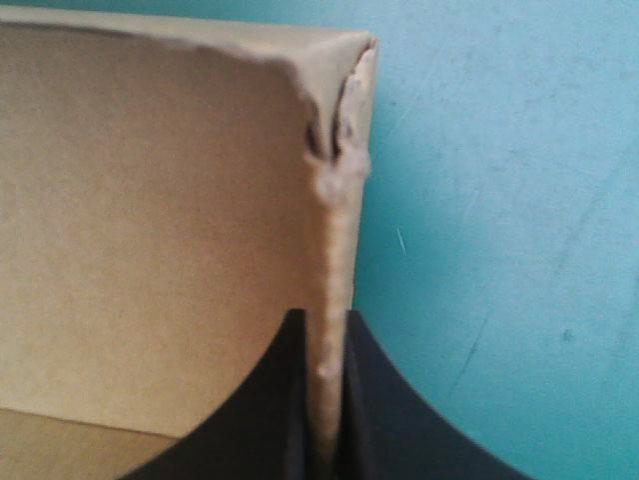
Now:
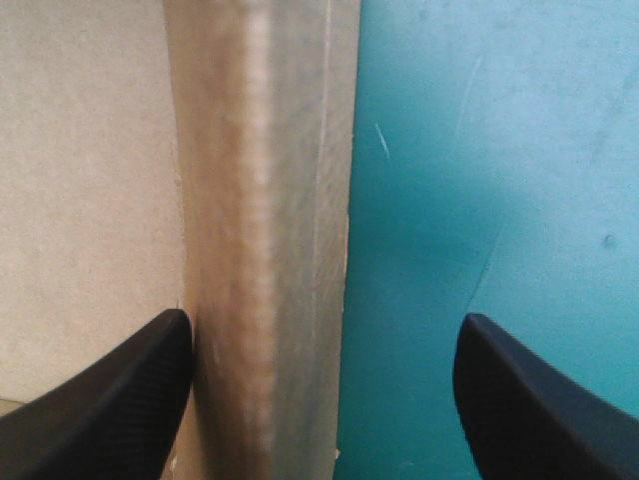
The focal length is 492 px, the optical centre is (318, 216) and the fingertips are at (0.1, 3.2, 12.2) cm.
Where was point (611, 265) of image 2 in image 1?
[569, 354]
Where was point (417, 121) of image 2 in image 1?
[428, 229]
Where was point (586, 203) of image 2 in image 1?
[551, 303]
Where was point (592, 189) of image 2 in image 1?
[555, 293]
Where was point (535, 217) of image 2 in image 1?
[513, 311]
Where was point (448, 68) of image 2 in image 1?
[454, 194]
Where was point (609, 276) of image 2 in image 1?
[567, 361]
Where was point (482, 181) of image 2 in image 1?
[475, 279]
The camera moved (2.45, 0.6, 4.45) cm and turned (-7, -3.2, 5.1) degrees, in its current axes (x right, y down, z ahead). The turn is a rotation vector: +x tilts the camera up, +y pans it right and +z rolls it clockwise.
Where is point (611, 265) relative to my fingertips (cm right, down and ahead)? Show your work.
Same point in image 1: (569, 354)
Lens distortion: small
Corrected for the turn = (569, 354) rotated by (7, 3.2, -5.1) degrees = (607, 270)
Disparity in y = 270 - 265 = 5 px, too small to triangulate
Depth ~ 15.2 cm
Right of the camera ~ 8.9 cm
Down from the camera ~ 1.5 cm
From the fingertips = (right, down, depth) - fingertips = (8.9, 1.5, 15.2) - (0.1, 3.2, 12.2) = (8.8, -1.7, 3.0) cm
Is that point where the fingertips would close? no
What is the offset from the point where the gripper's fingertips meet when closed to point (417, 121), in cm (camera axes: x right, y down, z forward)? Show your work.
Same point in image 1: (428, 229)
Lens distortion: small
Corrected for the turn = (428, 229) rotated by (7, 3.2, -5.1) degrees = (456, 157)
Disparity in x = 456 - 417 = 39 px
Pixels from centre = 456 - 318 = 138 px
Depth = (focal length * move right - pixels from centre * move ahead) / disparity = (492 * 2.45 - 138 * 4.45) / 39 = (1205.4 - 614.1) / 39 = 591.3 / 39 = 15.2 cm
Right of the camera = (x - centre x) * depth / focal length = (417 - 318) * 15.2 / 492 = 3.1 cm
Down from the camera = (y - centre y) * depth / focal length = (121 - 216) * 15.2 / 492 = -2.9 cm
From the fingertips = (right, down, depth) - fingertips = (3.1, -2.9, 15.2) - (0.1, 3.2, 12.2) = (3.0, -6.1, 3.0) cm
Is that point where the fingertips would close? no
